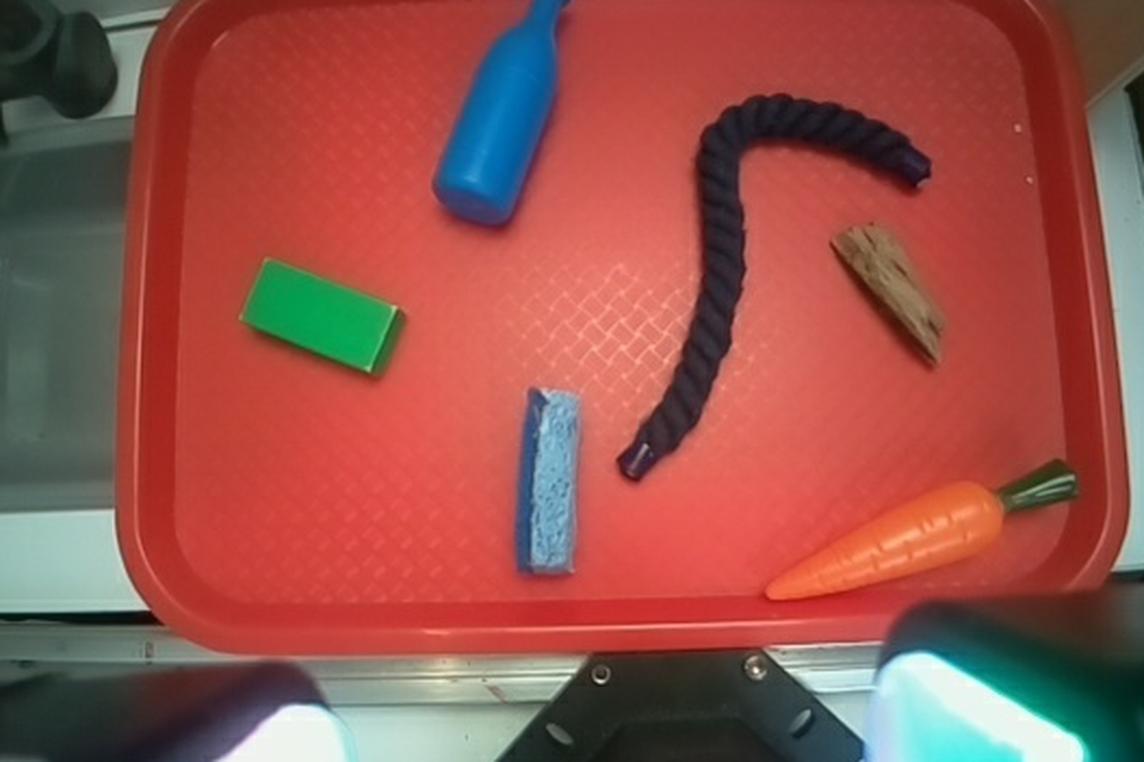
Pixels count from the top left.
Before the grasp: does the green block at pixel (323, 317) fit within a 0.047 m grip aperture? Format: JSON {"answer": true}
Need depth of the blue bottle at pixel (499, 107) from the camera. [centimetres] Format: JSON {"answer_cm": 27.7}
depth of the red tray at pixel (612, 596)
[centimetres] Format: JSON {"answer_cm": 29.2}
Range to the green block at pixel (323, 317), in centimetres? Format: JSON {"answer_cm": 28.9}
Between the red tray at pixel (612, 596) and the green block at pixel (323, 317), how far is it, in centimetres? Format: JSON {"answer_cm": 16.4}
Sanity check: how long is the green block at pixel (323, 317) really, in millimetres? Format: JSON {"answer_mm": 64}
